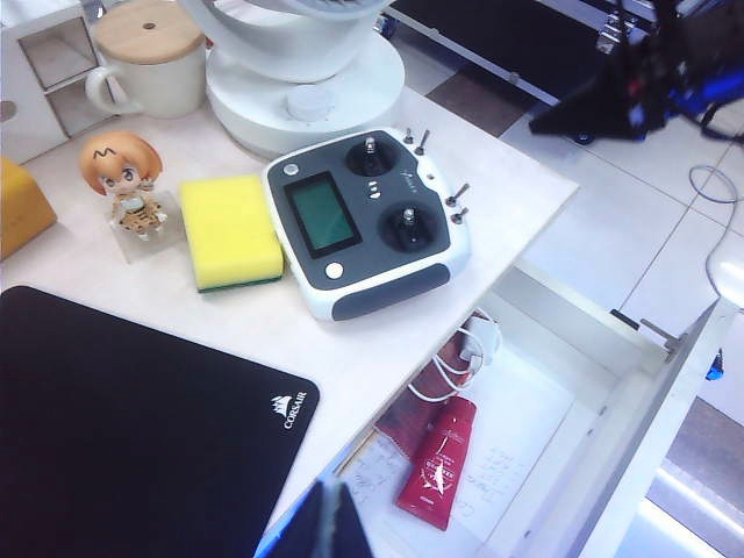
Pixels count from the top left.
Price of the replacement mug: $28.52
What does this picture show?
A white desk holds a remote controller, a yellow sponge, a small figurine, a mug and a black mouse pad, with an open drawer below containing a red tube and a white cable.

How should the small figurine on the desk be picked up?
Gently, without squeezing hard.

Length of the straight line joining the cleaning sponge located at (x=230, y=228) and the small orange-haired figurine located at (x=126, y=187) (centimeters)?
It comes to 8.4 cm.

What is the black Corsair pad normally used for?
It gives a computer mouse a smooth surface to move on.

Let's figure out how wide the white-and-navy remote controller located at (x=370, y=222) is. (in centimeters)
It's about 14.7 cm across.

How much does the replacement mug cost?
The replacement mug costs $28.52.

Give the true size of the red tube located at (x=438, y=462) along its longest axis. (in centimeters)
around 12.3 cm

